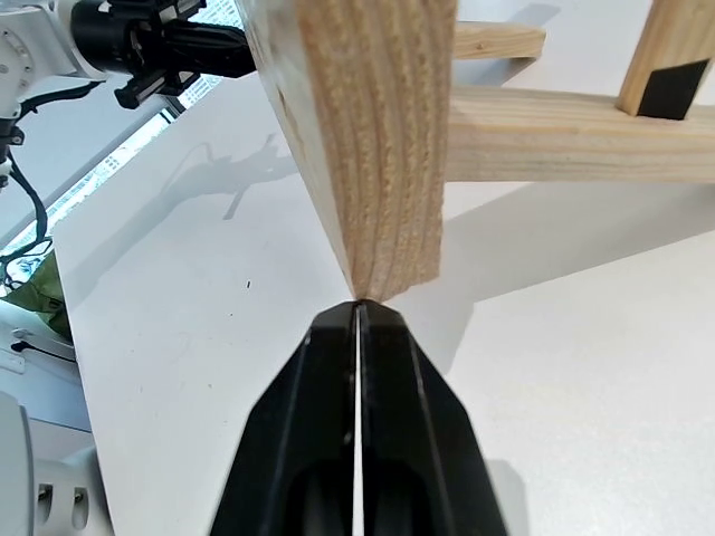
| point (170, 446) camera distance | 227 mm |
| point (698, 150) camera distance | 119 mm |
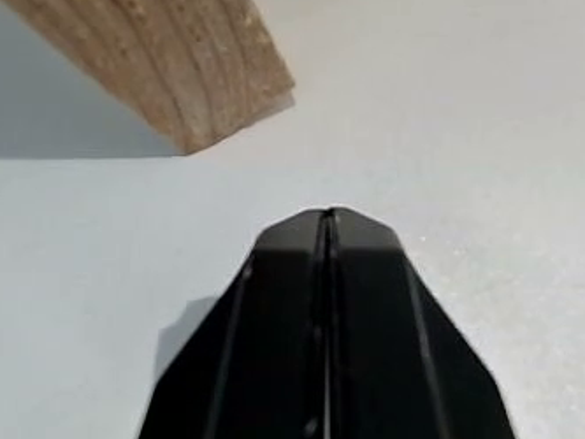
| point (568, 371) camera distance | 103 mm |
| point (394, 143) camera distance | 126 mm |
